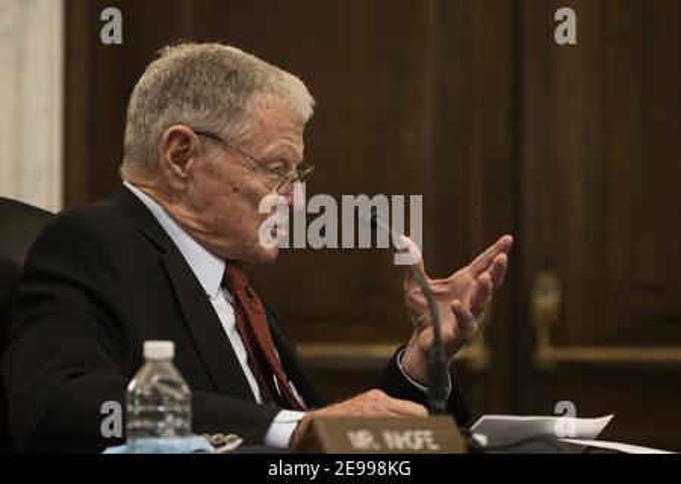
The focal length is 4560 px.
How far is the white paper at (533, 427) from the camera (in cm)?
435.4
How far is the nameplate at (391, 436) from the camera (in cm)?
409.9
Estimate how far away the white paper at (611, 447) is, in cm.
436.2
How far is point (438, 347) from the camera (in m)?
4.294
